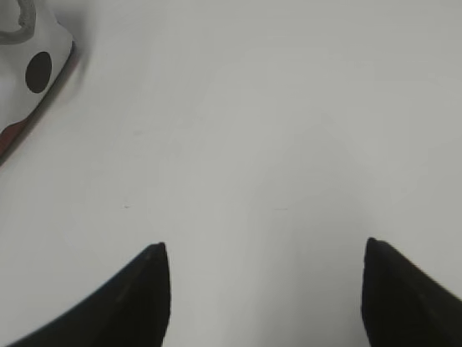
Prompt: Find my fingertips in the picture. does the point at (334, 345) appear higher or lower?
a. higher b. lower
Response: b.

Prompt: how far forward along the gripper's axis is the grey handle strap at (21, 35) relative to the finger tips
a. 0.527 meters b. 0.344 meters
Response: b.

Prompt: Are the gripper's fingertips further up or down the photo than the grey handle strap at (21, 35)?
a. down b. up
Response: a.

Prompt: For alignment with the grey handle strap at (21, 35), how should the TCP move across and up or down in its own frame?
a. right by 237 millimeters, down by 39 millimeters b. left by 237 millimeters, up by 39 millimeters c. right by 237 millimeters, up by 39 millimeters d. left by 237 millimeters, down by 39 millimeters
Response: b.

